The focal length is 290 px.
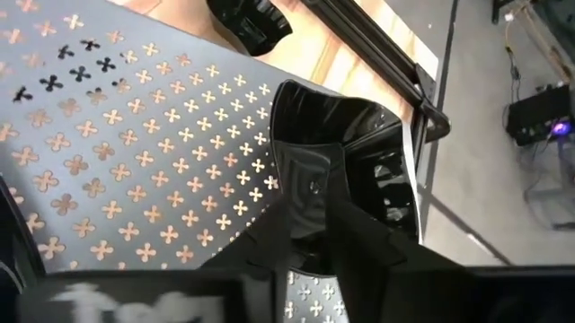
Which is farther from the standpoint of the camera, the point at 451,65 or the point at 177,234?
the point at 451,65

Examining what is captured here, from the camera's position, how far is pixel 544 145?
264.2 centimetres

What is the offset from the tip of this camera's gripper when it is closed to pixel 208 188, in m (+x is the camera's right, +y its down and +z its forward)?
(-0.048, -0.006, 0.032)

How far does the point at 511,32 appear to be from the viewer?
329.6 centimetres

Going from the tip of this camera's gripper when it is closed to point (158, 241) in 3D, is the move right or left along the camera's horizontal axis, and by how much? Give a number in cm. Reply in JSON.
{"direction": "left", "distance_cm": 6.5}

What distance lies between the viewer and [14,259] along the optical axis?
0.101m

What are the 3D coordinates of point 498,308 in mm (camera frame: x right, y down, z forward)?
(25, 17, 35)

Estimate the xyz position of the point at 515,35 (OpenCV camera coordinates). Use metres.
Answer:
(2.632, -1.458, 3.321)

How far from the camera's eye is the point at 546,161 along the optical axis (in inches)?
102.25

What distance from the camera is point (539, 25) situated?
3.826 m

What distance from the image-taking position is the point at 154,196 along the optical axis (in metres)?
0.128

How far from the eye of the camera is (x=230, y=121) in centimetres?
15.5

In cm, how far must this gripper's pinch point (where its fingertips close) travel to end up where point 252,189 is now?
5.2

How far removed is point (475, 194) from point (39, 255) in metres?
2.399

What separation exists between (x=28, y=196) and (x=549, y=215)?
3380 millimetres

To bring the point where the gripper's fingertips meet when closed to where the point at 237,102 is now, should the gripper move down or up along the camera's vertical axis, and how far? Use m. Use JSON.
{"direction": "up", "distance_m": 0.051}

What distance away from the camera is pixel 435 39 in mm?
2368

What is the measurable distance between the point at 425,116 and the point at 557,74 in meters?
4.693

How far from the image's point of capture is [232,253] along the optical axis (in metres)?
0.063

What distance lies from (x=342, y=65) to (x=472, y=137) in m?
2.221

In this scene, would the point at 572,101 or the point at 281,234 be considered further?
the point at 572,101

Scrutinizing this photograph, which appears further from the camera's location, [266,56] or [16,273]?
[266,56]

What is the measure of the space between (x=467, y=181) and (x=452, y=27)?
4.823ft

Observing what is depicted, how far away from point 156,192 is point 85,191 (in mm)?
26

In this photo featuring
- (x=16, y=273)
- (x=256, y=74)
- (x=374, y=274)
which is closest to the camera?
(x=374, y=274)

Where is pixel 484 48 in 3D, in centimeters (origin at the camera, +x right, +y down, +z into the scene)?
(192.7, -110.1, 280.7)

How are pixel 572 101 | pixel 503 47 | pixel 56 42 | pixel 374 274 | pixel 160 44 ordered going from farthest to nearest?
pixel 503 47 → pixel 572 101 → pixel 160 44 → pixel 56 42 → pixel 374 274
